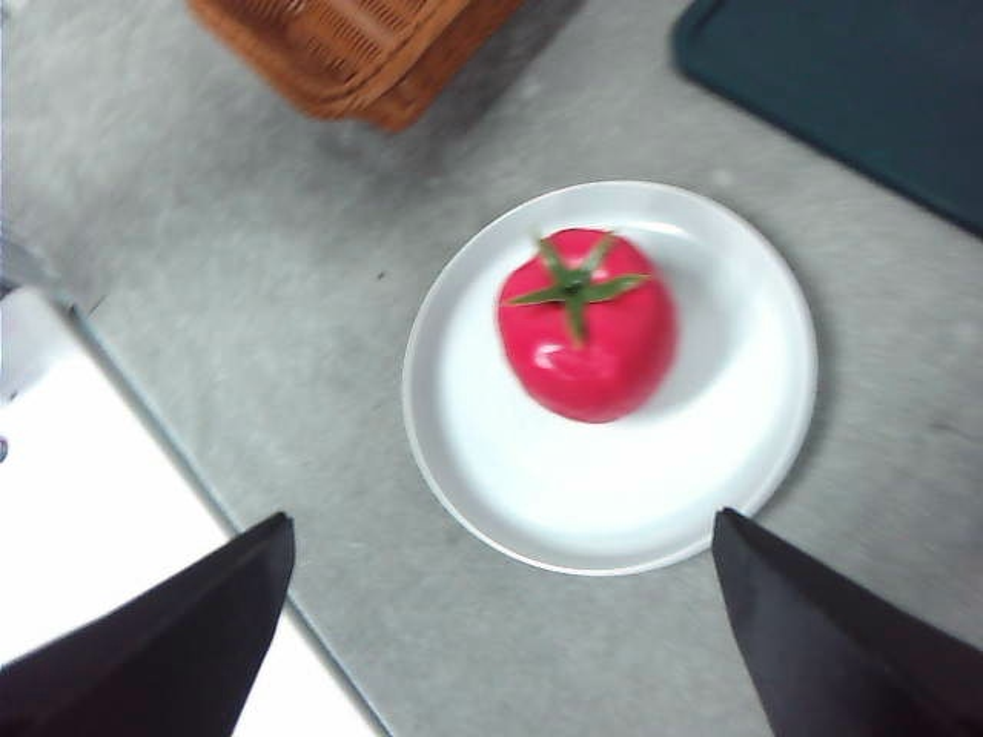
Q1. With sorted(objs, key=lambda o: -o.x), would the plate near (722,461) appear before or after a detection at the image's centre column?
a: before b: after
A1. a

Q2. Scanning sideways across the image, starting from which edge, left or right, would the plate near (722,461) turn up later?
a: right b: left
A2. b

